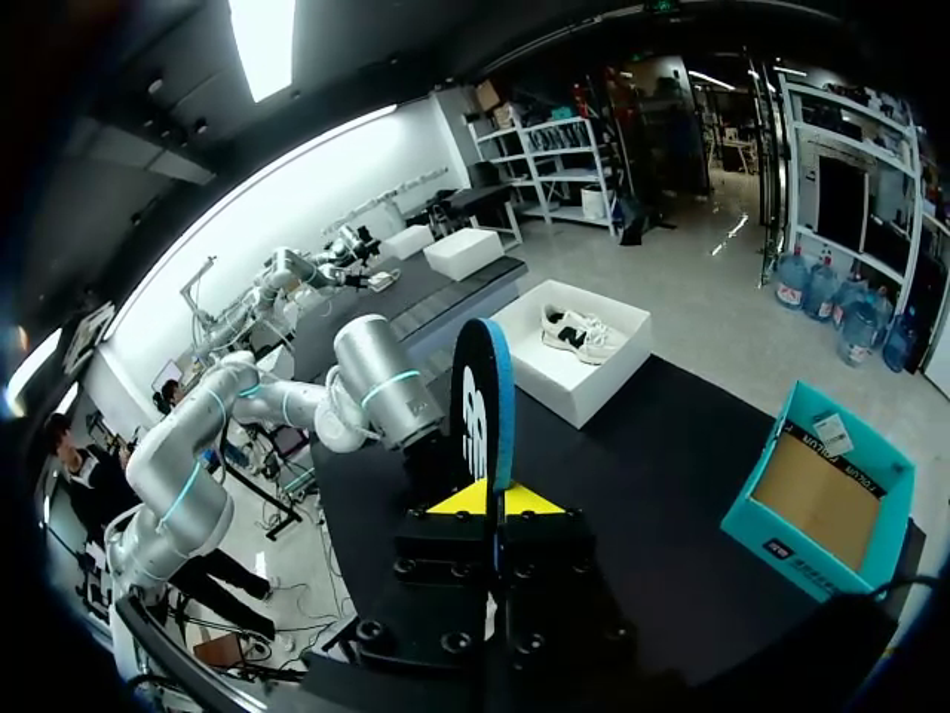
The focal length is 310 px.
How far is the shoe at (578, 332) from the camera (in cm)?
88.1
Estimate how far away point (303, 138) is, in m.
2.796
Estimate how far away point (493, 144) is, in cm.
401.8
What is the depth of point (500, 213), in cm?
389.0
